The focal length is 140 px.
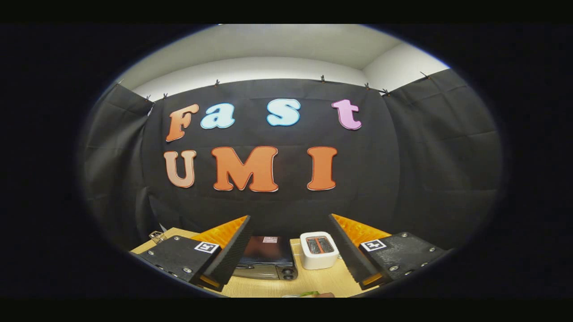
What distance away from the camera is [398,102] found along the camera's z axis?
2.490 ft

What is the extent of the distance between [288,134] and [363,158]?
1.531 ft

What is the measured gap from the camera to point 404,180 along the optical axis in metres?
0.750

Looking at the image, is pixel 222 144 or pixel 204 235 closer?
pixel 204 235

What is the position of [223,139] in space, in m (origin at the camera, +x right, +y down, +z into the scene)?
(-0.370, -0.157, 0.725)

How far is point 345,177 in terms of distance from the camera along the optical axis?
76.7cm

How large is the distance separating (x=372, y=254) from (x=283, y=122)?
77.4 cm

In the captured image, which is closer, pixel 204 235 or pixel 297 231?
pixel 204 235

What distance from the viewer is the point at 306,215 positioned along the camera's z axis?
2.424 ft

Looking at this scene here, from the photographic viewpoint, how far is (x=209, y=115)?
28.68 inches

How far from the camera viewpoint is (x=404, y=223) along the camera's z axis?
694 millimetres

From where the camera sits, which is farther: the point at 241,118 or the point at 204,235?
the point at 241,118

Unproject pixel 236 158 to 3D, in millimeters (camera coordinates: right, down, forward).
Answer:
(-288, -34, 725)

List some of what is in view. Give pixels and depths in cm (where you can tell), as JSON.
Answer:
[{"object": "dark toaster oven", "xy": [267, 259]}, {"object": "wooden table", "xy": [322, 279]}, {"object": "small white pop-up toaster", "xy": [318, 249], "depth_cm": 40.3}]

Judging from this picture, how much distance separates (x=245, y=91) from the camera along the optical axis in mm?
759

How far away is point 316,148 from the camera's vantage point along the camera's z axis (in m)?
0.761

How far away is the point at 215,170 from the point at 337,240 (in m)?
0.761

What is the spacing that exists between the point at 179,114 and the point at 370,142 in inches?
51.21
